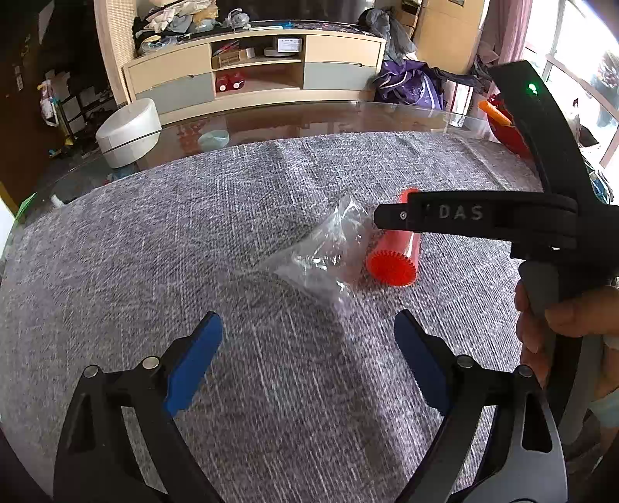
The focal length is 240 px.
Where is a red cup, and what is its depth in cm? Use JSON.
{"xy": [392, 262], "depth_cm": 14.9}
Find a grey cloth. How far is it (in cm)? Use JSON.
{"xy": [308, 406], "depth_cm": 12.0}
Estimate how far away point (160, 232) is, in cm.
18.1
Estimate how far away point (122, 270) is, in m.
0.158
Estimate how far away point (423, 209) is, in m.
0.100
